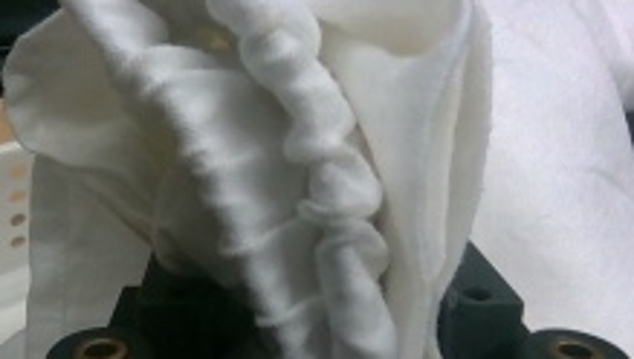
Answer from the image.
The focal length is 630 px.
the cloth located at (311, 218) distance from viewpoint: 0.07m.
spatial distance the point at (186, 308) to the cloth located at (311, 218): 0.02m.
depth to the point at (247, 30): 0.07m.
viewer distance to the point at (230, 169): 0.07m.
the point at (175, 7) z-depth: 0.08m.
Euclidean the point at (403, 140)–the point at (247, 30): 0.02m.
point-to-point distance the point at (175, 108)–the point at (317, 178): 0.02m.
